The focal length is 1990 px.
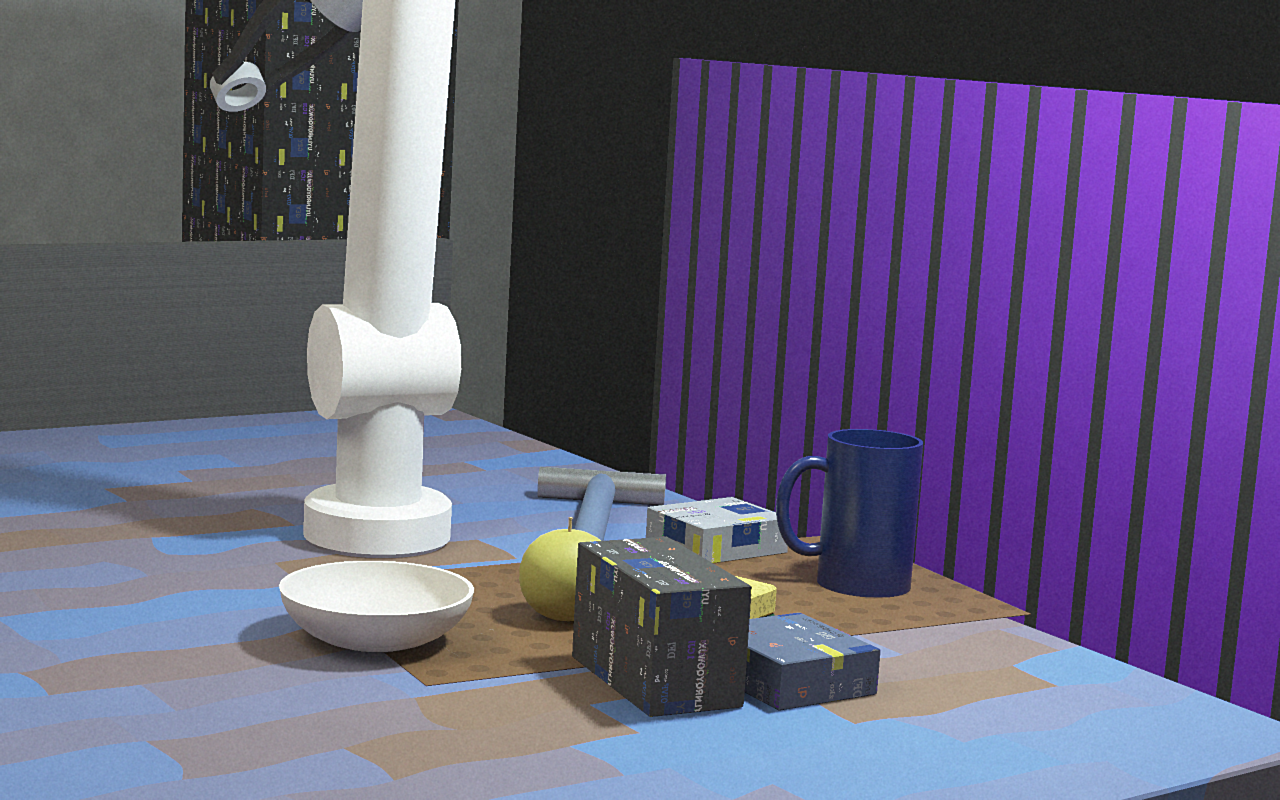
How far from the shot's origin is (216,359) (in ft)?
6.521

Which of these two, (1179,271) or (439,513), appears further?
(1179,271)

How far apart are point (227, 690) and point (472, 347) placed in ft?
15.295

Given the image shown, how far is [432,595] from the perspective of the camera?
4.460ft

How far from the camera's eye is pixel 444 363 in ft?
4.990

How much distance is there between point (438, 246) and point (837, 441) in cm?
74.7

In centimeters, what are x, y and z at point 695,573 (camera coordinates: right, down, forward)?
(3.4, 10.7, 123.2)

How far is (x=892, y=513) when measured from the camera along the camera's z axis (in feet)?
4.847

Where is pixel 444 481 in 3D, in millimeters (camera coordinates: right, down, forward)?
(-175, 73, 1780)

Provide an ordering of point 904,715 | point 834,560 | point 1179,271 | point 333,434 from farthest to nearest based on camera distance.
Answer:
1. point 333,434
2. point 1179,271
3. point 834,560
4. point 904,715

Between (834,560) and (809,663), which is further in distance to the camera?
(834,560)

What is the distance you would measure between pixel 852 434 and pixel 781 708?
0.352m

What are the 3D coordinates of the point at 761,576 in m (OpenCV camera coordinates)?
(0.093, 0.135, 1.527)

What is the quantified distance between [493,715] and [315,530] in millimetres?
386

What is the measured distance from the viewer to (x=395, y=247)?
148.6 cm

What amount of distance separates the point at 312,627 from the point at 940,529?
0.839 m

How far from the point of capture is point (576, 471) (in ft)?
5.679

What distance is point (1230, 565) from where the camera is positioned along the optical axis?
165.8 cm

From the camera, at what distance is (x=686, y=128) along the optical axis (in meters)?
2.246

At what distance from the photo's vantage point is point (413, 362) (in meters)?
1.509

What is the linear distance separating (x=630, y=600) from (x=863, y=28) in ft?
13.165

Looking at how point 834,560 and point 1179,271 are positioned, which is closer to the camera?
point 834,560

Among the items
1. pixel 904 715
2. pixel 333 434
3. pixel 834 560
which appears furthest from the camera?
pixel 333 434
